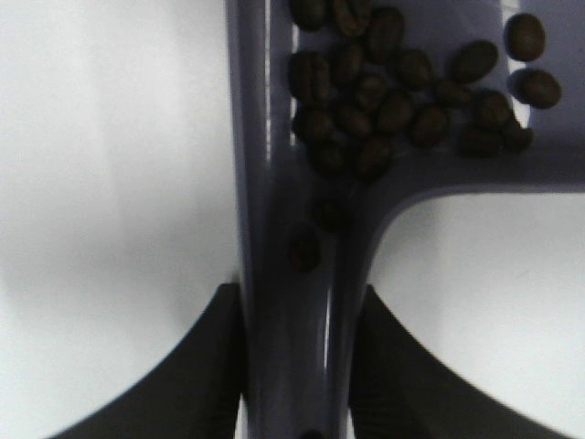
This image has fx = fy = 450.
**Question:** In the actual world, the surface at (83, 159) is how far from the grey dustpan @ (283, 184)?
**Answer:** 5.3 cm

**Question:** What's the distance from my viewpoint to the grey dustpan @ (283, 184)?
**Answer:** 12.6 cm

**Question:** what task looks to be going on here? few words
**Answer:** scooping or pouring coffee beans

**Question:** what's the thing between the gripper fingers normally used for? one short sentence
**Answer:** A scoop or dustpan like this is normally used to gather up and carry loose bits.

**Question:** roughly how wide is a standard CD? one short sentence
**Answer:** A standard CD is about 12 cm across.

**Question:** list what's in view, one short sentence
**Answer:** A dark grey dustpan-like scoop, a bunch of dark brown coffee beans, black gripper fingers and a pale surface.

